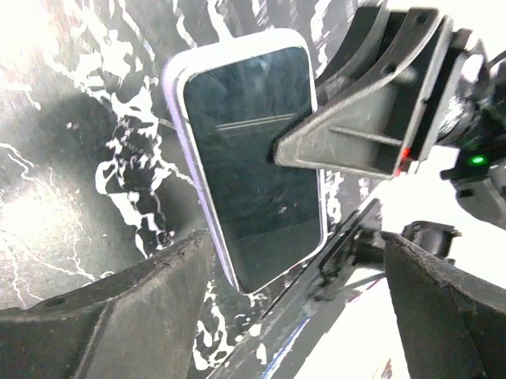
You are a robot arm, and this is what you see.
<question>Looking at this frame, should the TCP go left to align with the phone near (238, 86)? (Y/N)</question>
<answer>Y</answer>
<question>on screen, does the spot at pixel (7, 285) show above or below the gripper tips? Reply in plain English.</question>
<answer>The spot at pixel (7, 285) appears below the gripper tips in the photo.</answer>
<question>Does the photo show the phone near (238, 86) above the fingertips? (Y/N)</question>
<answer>Y.</answer>
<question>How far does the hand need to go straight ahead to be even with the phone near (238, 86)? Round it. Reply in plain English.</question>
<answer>Along the tool axis, the phone near (238, 86) sits beyond the tool tip by 2 inches.</answer>
